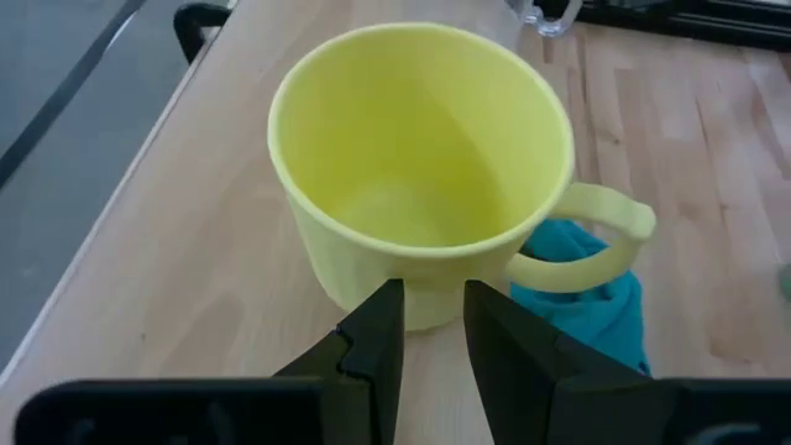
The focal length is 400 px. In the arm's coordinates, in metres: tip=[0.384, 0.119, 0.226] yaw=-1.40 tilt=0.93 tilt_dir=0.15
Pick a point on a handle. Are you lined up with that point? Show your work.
Handle: pixel (591, 203)
Going straight down, the gripper lands at: (436, 296)
Error right in the image ~ 0.049 m
Error up in the image ~ 0.029 m
Image right, in the arm's axes = (cos(yaw), sin(yaw)) = (cos(-1.40), sin(-1.40)) = (0.170, -0.985)
Image up, in the arm's axes = (-sin(yaw), cos(yaw)) = (0.985, 0.170)
Move = error right * image right + error up * image up = 0.049 * (0.170, -0.985) + 0.029 * (0.985, 0.170) = (0.037, -0.043) m
Goal = tip + move = (0.384, 0.119) + (0.037, -0.043) = (0.421, 0.076) m
Length of the move = sqrt(0.037**2 + (-0.043)**2) = 0.057 m
Lined up (within 0.02 m)? 0.057 >= 0.02, so no
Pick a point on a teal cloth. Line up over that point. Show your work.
Teal cloth: pixel (597, 314)
Going straight down, the gripper lands at: (436, 296)
Error right in the image ~ 0.124 m
Error up in the image ~ 0.053 m, ignoring height (the point only appears below the landing spot because of the viewpoint)
Image right, in the arm's axes = (cos(yaw), sin(yaw)) = (cos(-1.40), sin(-1.40)) = (0.170, -0.985)
Image up, in the arm's axes = (-sin(yaw), cos(yaw)) = (0.985, 0.170)
Move = error right * image right + error up * image up = 0.124 * (0.170, -0.985) + 0.053 * (0.985, 0.170) = (0.073, -0.113) m
Goal = tip + move = (0.384, 0.119) + (0.073, -0.113) = (0.457, 0.006) m
Length of the move = sqrt(0.073**2 + (-0.113)**2) = 0.135 m
Lined up to begin with (within 0.02 m)? 0.135 >= 0.02, so no
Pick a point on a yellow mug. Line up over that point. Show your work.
Yellow mug: pixel (422, 140)
Going straight down, the gripper lands at: (436, 296)
Error right in the image ~ -0.002 m
Error up in the image ~ 0.073 m
Image right, in the arm's axes = (cos(yaw), sin(yaw)) = (cos(-1.40), sin(-1.40)) = (0.170, -0.985)
Image up, in the arm's axes = (-sin(yaw), cos(yaw)) = (0.985, 0.170)
Move = error right * image right + error up * image up = -0.002 * (0.170, -0.985) + 0.073 * (0.985, 0.170) = (0.072, 0.014) m
Goal = tip + move = (0.384, 0.119) + (0.072, 0.014) = (0.456, 0.133) m
Length of the move = sqrt(0.072**2 + 0.014**2) = 0.073 m
Lined up to begin with (within 0.02 m)? 0.073 >= 0.02, so no
